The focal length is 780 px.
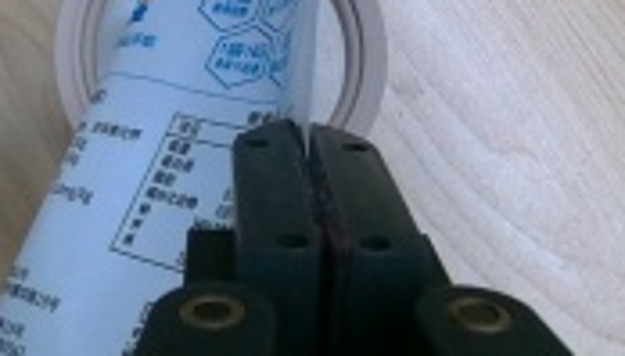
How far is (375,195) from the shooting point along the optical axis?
0.09 m

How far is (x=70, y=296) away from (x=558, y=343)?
71 millimetres

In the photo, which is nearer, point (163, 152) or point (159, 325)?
point (159, 325)

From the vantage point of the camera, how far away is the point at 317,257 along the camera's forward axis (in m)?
0.08

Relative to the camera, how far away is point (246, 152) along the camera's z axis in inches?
4.37

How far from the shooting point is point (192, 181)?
0.13 m

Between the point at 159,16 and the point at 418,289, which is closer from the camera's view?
the point at 418,289

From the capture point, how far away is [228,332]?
0.07m

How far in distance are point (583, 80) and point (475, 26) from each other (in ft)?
0.15

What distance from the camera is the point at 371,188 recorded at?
9.5 centimetres

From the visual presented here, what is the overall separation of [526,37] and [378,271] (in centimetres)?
23.6

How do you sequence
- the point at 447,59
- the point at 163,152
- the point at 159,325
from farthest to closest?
the point at 447,59 → the point at 163,152 → the point at 159,325

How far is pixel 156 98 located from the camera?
0.14m

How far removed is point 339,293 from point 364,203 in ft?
0.04

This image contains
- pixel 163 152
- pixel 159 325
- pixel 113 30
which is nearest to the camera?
pixel 159 325

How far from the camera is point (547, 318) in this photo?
0.984 feet

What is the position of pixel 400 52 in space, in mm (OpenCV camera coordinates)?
(31, -46, 287)

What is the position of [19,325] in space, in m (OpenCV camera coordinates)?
(-0.043, 0.022, 0.110)

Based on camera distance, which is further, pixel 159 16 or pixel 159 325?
pixel 159 16

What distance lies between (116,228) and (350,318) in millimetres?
53

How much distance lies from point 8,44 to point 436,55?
0.15 meters

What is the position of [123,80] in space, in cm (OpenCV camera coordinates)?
(-3.5, -1.8, 14.0)

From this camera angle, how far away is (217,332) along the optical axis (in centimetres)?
7.0
